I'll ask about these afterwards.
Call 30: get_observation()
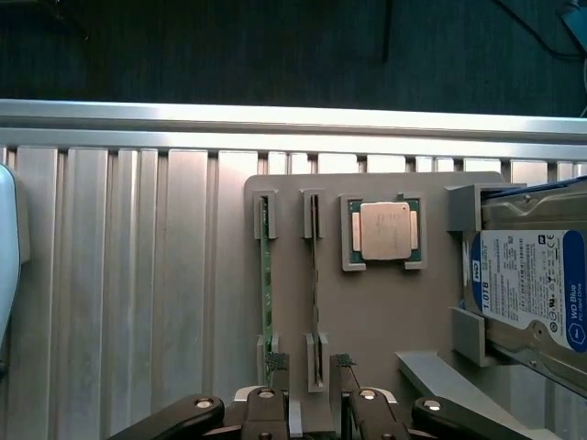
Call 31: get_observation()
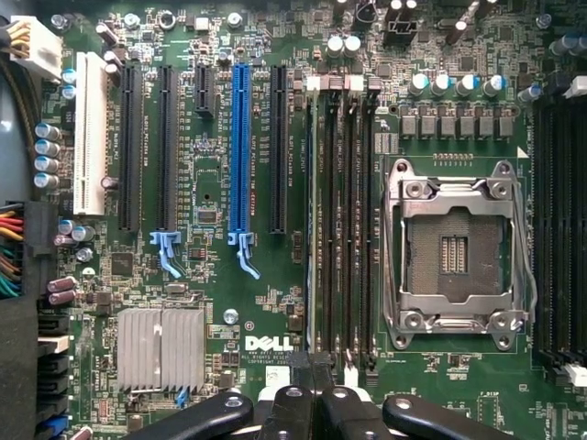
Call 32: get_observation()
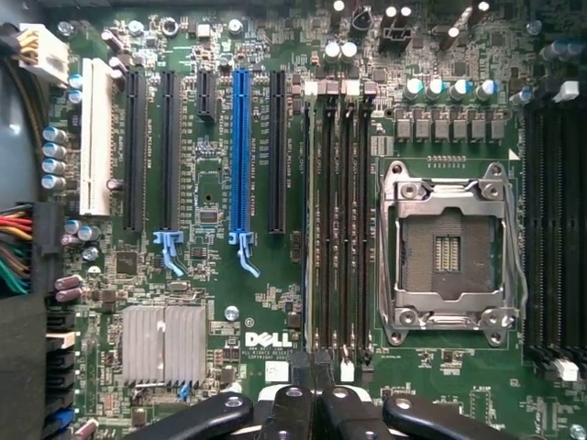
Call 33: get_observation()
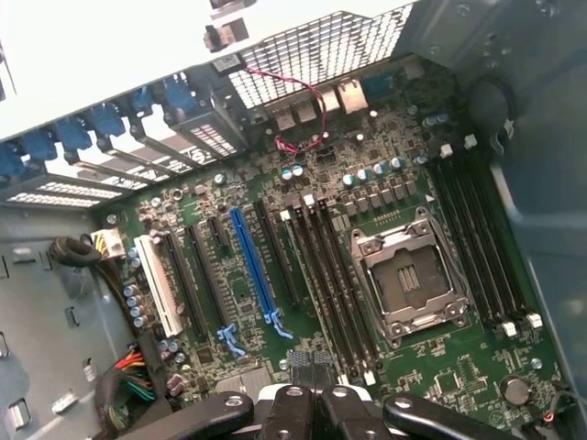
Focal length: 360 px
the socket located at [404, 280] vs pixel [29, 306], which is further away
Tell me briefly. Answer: My answer is the socket located at [404, 280].
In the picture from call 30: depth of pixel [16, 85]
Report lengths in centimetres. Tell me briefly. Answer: It's roughly 110.9 cm from the lens.
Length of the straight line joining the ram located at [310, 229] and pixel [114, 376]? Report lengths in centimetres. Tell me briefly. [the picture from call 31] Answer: Somewhere around 13.8 cm.
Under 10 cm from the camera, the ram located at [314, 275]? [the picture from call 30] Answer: no
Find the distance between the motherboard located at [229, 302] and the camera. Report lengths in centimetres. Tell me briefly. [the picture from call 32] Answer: The camera is 20.7 cm from the motherboard located at [229, 302].
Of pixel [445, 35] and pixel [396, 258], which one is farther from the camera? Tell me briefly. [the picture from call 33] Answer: Pixel [396, 258] is further.
